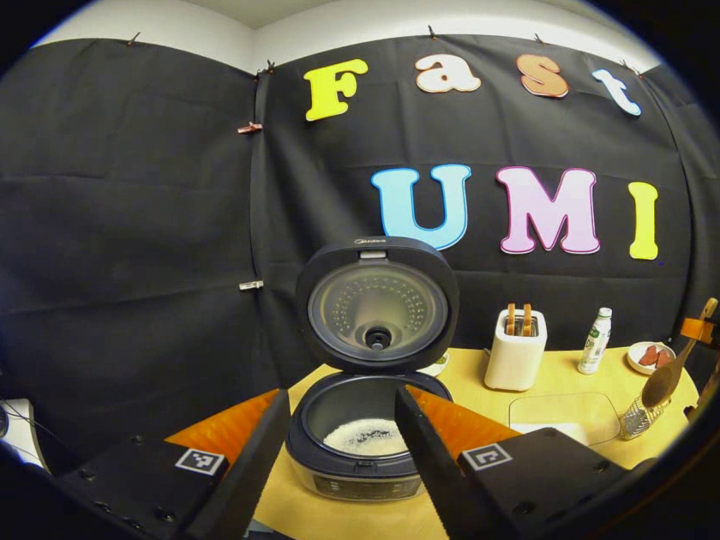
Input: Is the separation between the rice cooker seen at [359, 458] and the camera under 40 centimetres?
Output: Yep
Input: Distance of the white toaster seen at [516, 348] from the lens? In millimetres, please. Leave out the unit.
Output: 514
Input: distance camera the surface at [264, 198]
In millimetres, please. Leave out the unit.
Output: 1024
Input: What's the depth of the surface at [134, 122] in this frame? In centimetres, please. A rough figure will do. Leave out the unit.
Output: 51
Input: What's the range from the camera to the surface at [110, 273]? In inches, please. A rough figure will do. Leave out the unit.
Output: 21
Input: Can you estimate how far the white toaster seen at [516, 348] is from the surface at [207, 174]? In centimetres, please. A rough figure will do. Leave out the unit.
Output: 111
